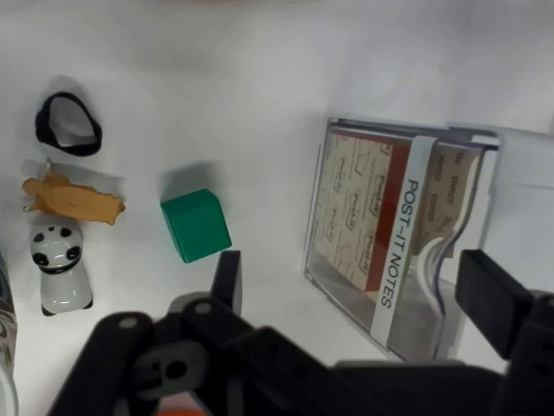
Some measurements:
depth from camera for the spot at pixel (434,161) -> 18.5 cm
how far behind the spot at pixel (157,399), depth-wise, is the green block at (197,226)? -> 12.5 cm
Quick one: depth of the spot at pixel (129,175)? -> 24.4 cm
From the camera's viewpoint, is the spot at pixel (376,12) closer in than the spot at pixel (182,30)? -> no
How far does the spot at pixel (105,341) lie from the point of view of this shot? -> 10.0 cm
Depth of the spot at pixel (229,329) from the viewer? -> 10.5 cm
